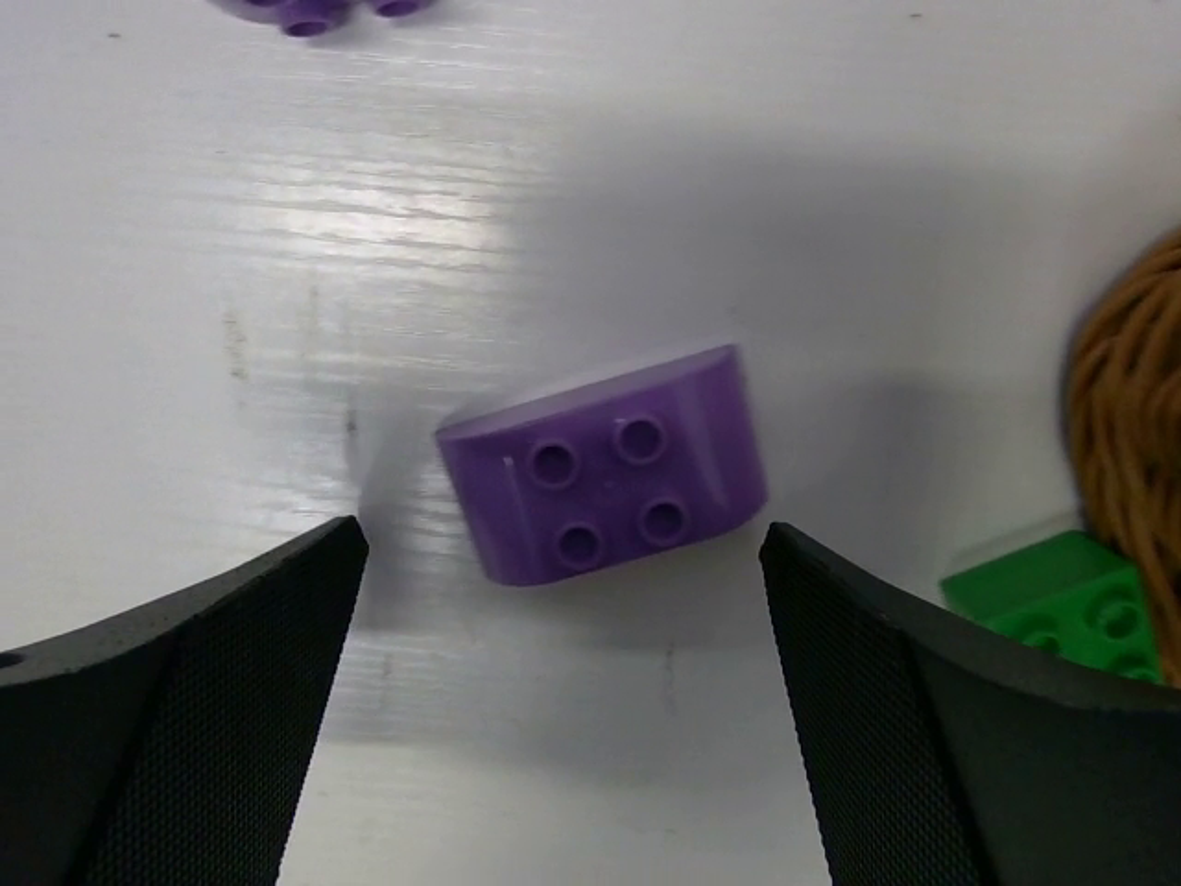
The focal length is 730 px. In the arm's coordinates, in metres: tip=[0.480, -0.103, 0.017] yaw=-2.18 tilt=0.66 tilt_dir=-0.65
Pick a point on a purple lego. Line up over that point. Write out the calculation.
Purple lego: pixel (608, 460)
Going straight down, the gripper lands at: (559, 533)
Offset right in the picture ≈ 0.009 m
Offset up in the picture ≈ 0.020 m
Picture right, in the arm's axes = (cos(yaw), sin(yaw)) = (cos(-2.18), sin(-2.18)) = (-0.572, -0.820)
Picture up, in the arm's axes = (-sin(yaw), cos(yaw)) = (0.820, -0.572)
Move = offset right × picture right + offset up × picture up = 0.009 × (-0.572, -0.820) + 0.020 × (0.820, -0.572) = (0.011, -0.019) m
Goal = tip + move = (0.480, -0.103) + (0.011, -0.019) = (0.491, -0.122) m
Distance to move = √(0.011² + (-0.019)²) = 0.022 m
Already lined up (within 0.02 m)? 0.022 ≥ 0.02, so no
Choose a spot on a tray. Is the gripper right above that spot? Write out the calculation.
Tray: pixel (1126, 408)
Going straight down, the gripper lands at: (559, 533)
Offset right in the picture ≈ 0.101 m
Offset up in the picture ≈ 0.029 m
Picture right, in the arm's axes = (cos(yaw), sin(yaw)) = (cos(-2.18), sin(-2.18)) = (-0.572, -0.820)
Picture up, in the arm's axes = (-sin(yaw), cos(yaw)) = (0.820, -0.572)
Move = offset right × picture right + offset up × picture up = 0.101 × (-0.572, -0.820) + 0.029 × (0.820, -0.572) = (-0.034, -0.099) m
Goal = tip + move = (0.480, -0.103) + (-0.034, -0.099) = (0.446, -0.202) m
Distance to move = √((-0.034)² + (-0.099)²) = 0.105 m
Lined up (within 0.02 m)? 0.105 ≥ 0.02, so no
